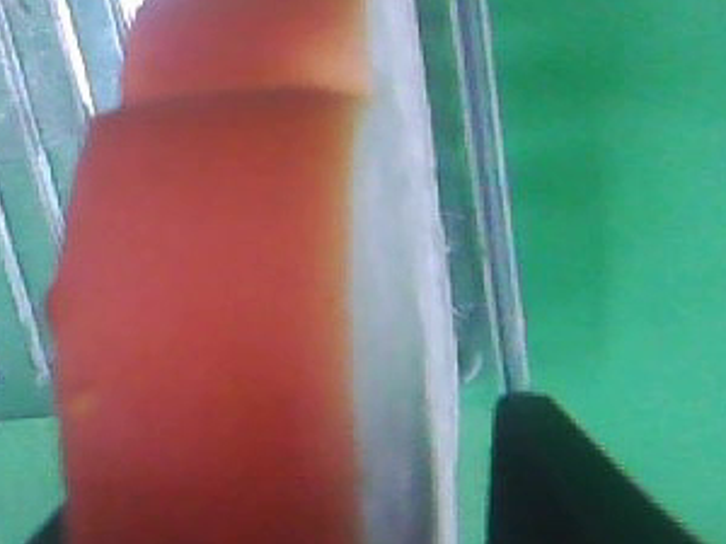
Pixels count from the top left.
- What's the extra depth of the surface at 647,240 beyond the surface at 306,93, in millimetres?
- 138 mm
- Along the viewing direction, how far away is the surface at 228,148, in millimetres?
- 75 mm
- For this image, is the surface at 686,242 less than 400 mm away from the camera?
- yes
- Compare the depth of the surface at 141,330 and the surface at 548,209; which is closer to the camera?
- the surface at 141,330
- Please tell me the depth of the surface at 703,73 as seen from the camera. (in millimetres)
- 203 mm
